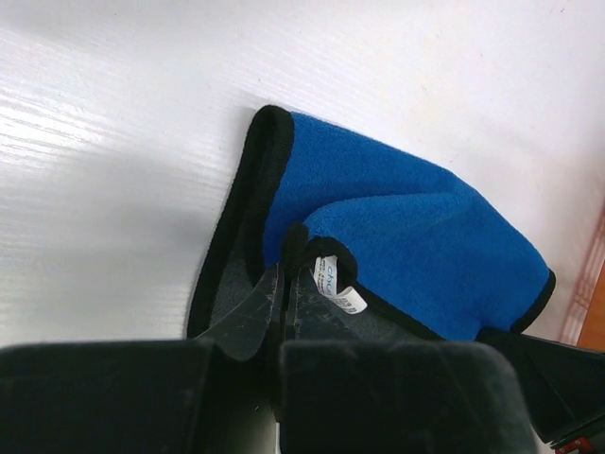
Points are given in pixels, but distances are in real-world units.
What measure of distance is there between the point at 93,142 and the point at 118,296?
7.0cm

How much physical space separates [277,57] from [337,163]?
2.53 inches

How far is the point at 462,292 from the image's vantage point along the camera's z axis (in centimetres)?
27.0

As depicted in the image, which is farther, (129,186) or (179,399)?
(129,186)

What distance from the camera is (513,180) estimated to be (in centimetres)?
31.8

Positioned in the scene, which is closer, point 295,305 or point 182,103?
point 295,305

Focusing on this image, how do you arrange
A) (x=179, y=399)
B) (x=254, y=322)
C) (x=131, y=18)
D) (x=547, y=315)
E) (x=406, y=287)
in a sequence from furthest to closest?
(x=547, y=315) → (x=406, y=287) → (x=131, y=18) → (x=254, y=322) → (x=179, y=399)

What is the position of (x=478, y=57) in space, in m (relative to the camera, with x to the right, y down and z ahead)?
(0.131, -0.132, 0.276)

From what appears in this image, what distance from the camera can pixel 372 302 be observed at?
23.3cm

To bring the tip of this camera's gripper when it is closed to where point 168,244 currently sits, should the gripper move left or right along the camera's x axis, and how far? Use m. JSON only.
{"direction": "left", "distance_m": 0.060}

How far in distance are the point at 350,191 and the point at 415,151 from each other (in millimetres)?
72

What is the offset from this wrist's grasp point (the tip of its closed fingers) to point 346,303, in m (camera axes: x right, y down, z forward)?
(0.024, 0.015, 0.015)

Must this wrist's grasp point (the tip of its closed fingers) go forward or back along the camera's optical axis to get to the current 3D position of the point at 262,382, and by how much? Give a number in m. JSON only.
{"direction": "back", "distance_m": 0.096}

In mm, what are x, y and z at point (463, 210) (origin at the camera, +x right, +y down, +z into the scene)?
(109, -15, 254)

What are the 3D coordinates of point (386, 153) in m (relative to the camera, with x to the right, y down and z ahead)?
(0.048, -0.047, 0.221)

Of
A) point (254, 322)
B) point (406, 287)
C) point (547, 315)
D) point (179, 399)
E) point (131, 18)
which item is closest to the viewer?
point (179, 399)

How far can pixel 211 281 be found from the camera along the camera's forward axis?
18.8 cm

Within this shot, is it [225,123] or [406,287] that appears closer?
[225,123]

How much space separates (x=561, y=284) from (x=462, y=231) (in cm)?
20.9

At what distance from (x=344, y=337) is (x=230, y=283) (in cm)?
12.4

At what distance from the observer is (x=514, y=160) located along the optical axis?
0.315 meters

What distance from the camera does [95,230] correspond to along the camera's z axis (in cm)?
16.2

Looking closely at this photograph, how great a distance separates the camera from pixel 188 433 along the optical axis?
32 mm

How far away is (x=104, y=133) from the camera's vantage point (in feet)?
0.522

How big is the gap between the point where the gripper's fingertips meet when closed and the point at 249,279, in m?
0.051

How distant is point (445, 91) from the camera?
10.31 inches

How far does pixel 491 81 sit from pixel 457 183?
101 millimetres
